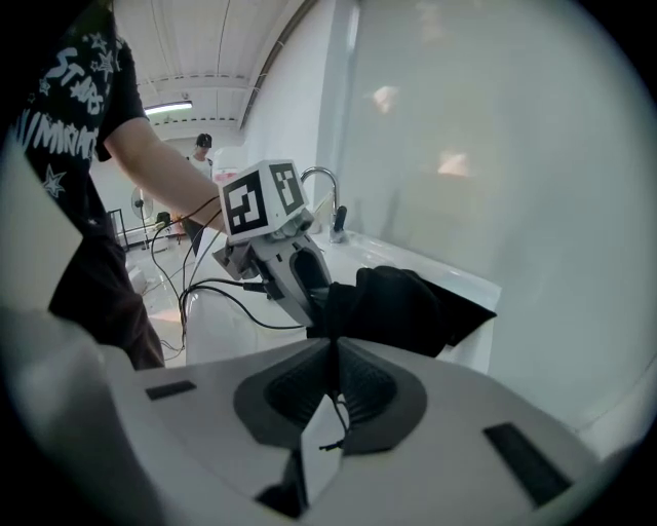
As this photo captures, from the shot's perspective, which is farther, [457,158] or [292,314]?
[457,158]

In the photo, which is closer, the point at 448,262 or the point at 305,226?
the point at 305,226

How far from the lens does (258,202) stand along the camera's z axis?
12.6cm

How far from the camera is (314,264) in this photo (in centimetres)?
22.6

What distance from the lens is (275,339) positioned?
0.32 meters

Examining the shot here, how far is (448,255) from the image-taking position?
41.9 cm

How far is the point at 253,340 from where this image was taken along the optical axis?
0.31 metres

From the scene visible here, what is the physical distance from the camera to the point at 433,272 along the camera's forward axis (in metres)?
0.36

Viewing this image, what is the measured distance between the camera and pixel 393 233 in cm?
56.3

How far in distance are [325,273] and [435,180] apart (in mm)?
463

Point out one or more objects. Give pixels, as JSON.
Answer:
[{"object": "white tag", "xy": [322, 459]}]

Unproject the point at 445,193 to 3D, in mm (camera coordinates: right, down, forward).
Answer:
(342, -205, 390)

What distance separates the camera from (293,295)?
16.5cm

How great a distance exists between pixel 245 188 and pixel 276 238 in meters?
0.06

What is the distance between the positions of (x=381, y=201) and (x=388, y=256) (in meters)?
0.25

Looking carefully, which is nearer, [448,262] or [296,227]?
[296,227]

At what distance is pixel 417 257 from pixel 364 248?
17.1cm

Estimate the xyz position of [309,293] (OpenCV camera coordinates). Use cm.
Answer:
(-3.1, 4.4, 20.5)
